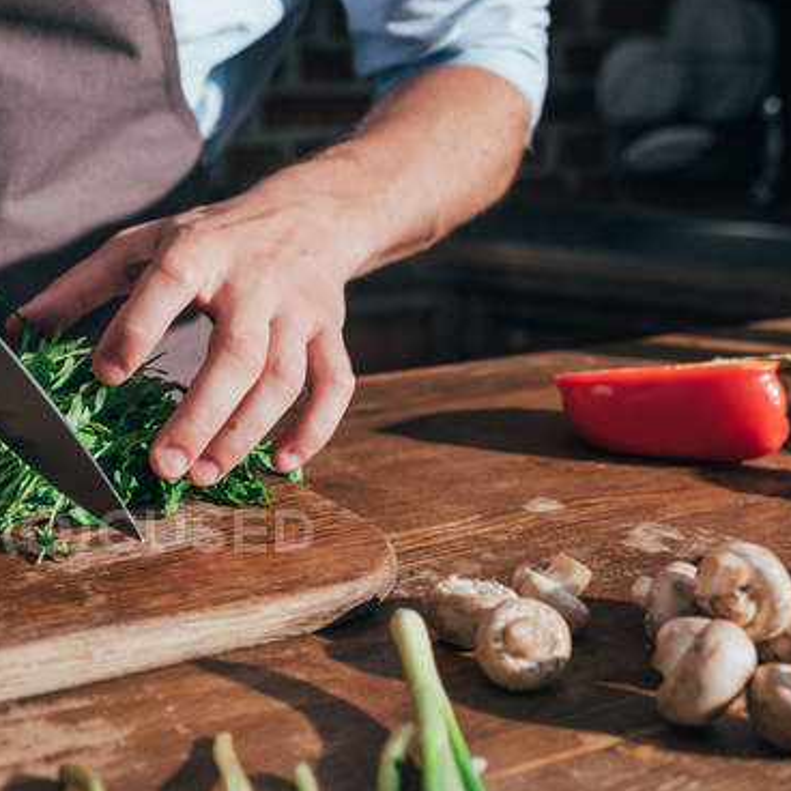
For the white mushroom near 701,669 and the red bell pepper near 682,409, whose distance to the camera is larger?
The red bell pepper is deeper.
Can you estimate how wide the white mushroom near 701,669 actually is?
That'd be about 1.6 inches.
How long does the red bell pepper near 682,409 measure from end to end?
I'd put the red bell pepper near 682,409 at 4.1 inches.
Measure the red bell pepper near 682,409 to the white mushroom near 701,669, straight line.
I get 10.2 inches.
